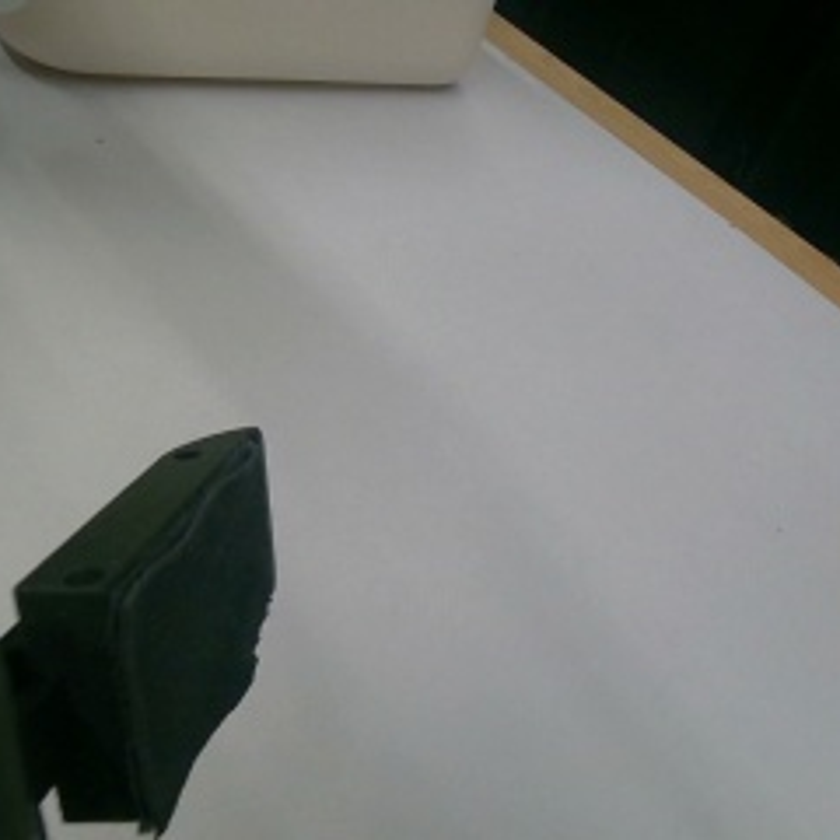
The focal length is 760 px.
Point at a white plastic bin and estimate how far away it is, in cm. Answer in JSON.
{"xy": [383, 43], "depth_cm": 38.9}
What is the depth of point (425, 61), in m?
0.411
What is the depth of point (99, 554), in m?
0.065
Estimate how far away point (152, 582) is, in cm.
6.5
